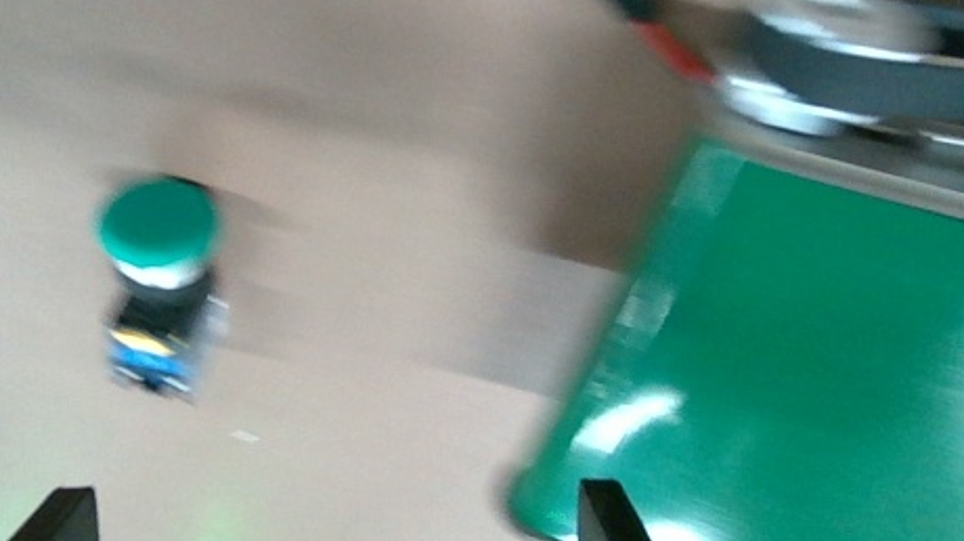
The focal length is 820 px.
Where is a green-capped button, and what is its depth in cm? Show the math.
Pixel: (162, 225)
Opposite edges: (99, 223), (216, 223)
Size in the image = 216 - 99 = 117 px
Physical size: about 3.6 cm
Distance = focal length * physical size / size in the image = 820 * 3.6 / 117 = 25.2 cm
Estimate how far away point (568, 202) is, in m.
0.252
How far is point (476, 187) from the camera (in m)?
0.255
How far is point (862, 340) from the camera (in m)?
0.176
